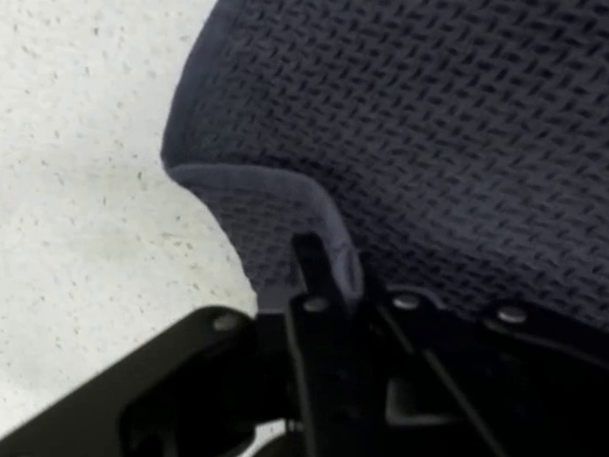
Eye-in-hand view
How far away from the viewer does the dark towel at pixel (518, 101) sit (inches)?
Roughly 6.0 in.

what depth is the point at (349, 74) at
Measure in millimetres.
Roughly 165 mm.

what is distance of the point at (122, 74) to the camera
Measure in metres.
Roughly 0.198 m.

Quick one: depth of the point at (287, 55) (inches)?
Roughly 6.6 in.

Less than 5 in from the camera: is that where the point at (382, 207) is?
No.

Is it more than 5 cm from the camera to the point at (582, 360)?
Yes.

